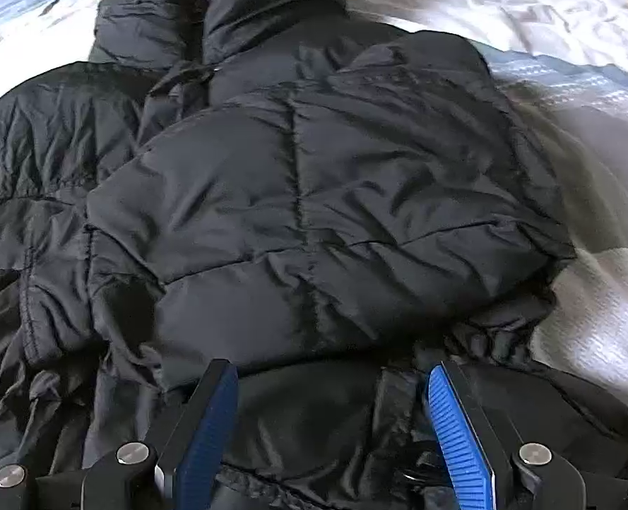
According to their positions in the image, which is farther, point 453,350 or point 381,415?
point 453,350

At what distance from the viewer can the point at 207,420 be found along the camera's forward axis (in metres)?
0.089

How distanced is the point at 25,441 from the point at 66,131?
261 millimetres

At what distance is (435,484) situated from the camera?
0.151 meters

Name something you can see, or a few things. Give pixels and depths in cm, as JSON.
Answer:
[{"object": "black quilted puffer jacket", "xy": [252, 198], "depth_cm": 22.6}]

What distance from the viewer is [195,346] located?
19.9 cm

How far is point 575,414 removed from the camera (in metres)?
0.168

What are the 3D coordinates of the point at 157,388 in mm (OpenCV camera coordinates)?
(-80, 67, 203)

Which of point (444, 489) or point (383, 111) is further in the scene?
point (383, 111)

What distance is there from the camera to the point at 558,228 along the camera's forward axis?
8.33 inches

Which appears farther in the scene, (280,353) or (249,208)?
(249,208)

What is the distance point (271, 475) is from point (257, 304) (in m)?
0.078

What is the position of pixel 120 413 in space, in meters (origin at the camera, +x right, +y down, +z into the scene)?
(-0.099, 0.080, 0.196)

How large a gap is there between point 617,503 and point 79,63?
489 millimetres

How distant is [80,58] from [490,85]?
47.4cm

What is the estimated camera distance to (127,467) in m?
0.070

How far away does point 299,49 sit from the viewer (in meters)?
0.327

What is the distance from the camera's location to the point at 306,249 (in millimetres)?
207
